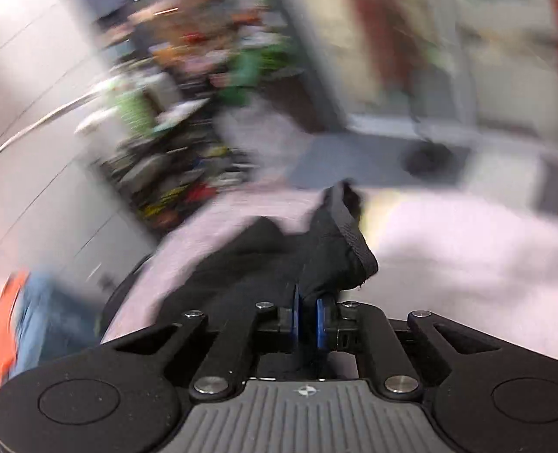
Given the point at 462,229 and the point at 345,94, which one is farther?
the point at 345,94

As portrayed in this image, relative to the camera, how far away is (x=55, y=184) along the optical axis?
3.521ft

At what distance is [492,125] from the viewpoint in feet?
4.139

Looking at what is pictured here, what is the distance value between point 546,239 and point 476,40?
1.289 metres

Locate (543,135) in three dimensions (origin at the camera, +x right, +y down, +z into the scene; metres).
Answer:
(1.206, -0.407, 1.078)

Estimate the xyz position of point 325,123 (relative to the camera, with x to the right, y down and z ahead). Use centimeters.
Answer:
(30.4, -68.5, 206.8)

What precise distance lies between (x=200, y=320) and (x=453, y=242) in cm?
26.9

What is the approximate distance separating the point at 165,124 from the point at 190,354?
0.858m

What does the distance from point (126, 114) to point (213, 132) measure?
263 millimetres

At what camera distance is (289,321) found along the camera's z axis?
9.9 cm

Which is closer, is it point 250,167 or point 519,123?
point 250,167

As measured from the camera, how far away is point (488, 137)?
4.284ft

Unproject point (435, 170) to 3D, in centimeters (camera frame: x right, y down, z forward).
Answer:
(73.4, -26.3, 139.2)

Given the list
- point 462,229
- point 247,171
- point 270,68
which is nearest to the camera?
point 462,229

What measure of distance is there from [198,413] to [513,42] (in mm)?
1520

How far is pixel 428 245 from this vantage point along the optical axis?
0.293 meters

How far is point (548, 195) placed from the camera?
945 mm

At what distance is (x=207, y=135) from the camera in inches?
34.13

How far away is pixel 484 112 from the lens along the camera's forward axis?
1.253m

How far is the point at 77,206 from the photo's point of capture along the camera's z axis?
45.24 inches

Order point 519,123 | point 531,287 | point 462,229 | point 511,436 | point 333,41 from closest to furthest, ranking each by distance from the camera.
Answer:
point 511,436 → point 531,287 → point 462,229 → point 519,123 → point 333,41

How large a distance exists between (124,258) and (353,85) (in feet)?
5.241

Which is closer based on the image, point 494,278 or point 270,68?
point 494,278
